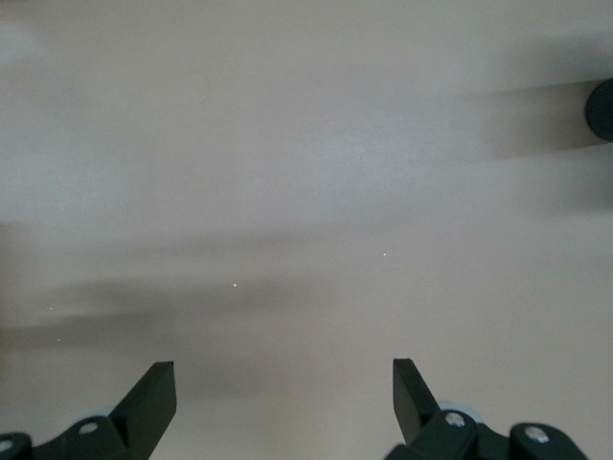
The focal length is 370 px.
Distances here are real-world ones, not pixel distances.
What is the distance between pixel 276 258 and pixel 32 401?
0.495 metres

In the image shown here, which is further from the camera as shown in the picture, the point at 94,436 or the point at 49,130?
the point at 49,130

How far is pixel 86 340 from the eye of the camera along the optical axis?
0.620 m

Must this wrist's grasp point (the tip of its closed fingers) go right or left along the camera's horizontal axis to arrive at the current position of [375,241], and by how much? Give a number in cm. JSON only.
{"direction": "right", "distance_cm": 11.7}

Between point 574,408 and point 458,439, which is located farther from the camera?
point 574,408

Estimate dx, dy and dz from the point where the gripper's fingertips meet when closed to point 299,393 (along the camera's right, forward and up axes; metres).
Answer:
(-0.005, 0.456, -0.212)

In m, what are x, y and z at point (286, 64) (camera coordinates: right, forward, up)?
(-0.034, 0.562, 0.254)

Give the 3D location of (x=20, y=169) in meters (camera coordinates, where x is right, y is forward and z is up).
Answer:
(-0.464, 0.590, 0.100)

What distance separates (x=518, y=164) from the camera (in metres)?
0.568

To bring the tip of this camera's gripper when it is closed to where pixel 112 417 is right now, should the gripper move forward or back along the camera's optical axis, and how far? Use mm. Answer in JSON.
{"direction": "back", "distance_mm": 53}

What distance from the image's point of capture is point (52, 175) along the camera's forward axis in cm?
59.0

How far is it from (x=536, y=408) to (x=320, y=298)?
40.7cm

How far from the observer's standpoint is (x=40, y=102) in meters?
0.577

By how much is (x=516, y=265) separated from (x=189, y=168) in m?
0.542

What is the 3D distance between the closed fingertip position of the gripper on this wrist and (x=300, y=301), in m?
0.441

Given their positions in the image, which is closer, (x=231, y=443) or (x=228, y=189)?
(x=228, y=189)

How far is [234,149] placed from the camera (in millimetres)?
578

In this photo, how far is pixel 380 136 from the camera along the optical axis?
22.43 inches

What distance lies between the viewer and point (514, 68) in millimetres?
552

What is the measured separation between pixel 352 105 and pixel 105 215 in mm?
430

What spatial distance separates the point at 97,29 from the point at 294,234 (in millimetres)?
437

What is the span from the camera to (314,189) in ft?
1.908

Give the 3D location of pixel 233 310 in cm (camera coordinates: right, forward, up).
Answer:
(-12.4, 60.7, -12.8)

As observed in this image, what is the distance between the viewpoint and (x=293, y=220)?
1.928 feet

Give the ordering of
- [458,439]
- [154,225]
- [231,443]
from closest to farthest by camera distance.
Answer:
1. [458,439]
2. [154,225]
3. [231,443]

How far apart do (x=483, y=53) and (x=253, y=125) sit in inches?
14.30

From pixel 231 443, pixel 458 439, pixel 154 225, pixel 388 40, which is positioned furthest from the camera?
pixel 231 443
